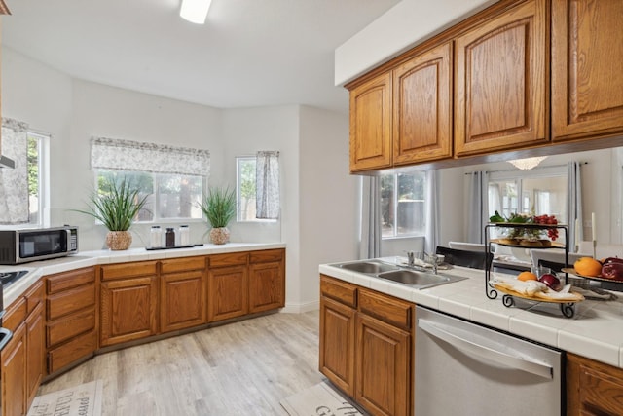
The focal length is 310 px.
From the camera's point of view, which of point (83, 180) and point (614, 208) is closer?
point (83, 180)

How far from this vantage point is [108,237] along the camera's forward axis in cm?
316

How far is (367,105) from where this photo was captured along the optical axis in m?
2.38

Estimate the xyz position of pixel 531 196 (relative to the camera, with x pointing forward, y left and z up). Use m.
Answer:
(5.41, -3.88, 0.21)

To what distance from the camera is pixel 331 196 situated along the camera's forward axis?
432 centimetres

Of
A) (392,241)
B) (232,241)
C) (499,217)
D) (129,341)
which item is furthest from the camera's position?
(392,241)

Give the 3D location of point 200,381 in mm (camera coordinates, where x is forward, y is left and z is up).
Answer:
(2426, 884, -1374)

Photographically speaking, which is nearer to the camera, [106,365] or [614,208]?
[106,365]

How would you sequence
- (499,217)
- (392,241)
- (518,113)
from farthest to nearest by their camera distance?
(392,241) > (499,217) > (518,113)

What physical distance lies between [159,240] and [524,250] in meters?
4.23

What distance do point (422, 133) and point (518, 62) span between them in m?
0.60

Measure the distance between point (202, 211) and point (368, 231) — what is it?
2.36m

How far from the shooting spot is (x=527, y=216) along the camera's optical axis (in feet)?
5.73

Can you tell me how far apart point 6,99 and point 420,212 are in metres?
5.58

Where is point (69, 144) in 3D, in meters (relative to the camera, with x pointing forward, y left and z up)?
(3.21, 2.54, 0.66)

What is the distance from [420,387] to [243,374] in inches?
59.8

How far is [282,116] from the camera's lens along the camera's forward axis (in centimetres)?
407

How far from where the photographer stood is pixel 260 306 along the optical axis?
379 centimetres

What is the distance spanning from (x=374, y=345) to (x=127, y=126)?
351 cm

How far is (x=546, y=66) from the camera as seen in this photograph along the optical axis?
1.37 m

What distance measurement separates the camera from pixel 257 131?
4160 millimetres

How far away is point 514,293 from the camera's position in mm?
1312

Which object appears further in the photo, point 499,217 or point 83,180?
point 83,180
